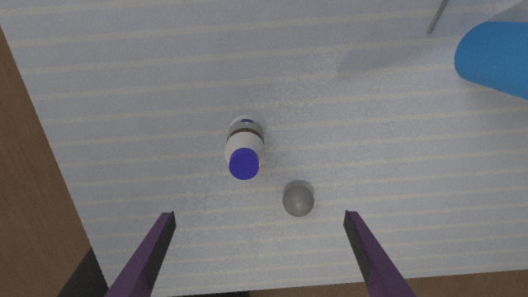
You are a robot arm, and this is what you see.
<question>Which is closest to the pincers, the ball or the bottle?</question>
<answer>the bottle</answer>
